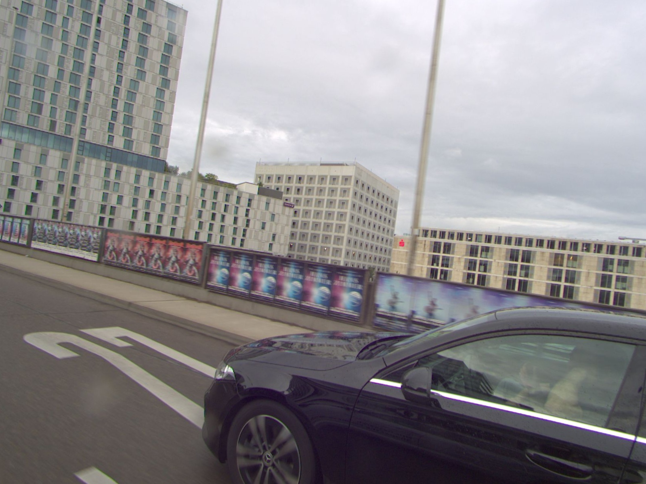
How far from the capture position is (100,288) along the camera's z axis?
9005 millimetres

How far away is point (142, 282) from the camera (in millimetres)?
9861

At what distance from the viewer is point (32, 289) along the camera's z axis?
8.53m

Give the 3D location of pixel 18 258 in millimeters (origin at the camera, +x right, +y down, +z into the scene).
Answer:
(-9380, 504, 12598)

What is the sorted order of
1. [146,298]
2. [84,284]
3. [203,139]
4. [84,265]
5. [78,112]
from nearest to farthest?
1. [146,298]
2. [84,284]
3. [203,139]
4. [84,265]
5. [78,112]

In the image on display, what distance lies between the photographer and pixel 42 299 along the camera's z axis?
756cm

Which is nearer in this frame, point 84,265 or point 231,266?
point 231,266

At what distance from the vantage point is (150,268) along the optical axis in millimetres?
9637

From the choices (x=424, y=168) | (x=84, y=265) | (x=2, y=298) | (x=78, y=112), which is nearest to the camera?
(x=424, y=168)

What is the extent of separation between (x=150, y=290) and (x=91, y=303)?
1.74 m

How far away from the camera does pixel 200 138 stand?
32.7 ft

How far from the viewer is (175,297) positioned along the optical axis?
9113 millimetres

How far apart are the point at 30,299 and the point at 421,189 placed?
7.39 metres

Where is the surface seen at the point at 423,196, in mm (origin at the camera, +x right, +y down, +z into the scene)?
(1735, -747, 6802)

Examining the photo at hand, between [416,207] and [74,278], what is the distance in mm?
8395

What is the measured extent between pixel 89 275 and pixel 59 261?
1.99 meters

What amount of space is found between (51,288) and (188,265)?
9.74 ft

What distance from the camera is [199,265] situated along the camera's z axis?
8787mm

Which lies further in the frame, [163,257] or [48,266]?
[48,266]

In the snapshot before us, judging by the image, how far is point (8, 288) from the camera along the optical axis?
27.3 feet

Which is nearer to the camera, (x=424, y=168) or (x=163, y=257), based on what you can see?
(x=424, y=168)

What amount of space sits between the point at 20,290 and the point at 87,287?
1144 millimetres

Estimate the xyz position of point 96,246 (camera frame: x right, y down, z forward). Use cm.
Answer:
(-609, 12, 1094)
